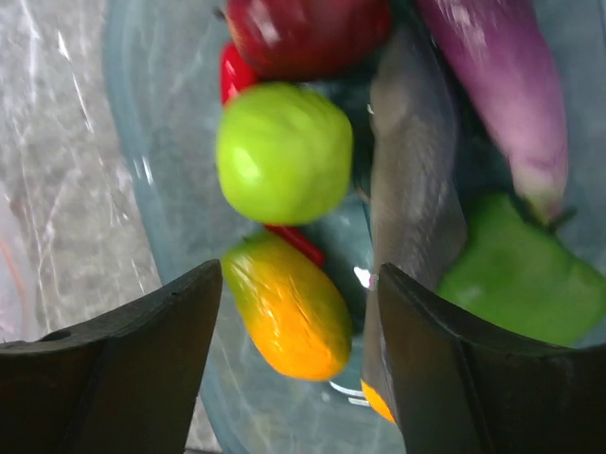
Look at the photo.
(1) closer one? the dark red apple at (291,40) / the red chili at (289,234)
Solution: The dark red apple.
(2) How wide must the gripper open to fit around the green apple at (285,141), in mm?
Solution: Around 70 mm.
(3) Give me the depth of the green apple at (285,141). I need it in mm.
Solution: Around 177 mm.
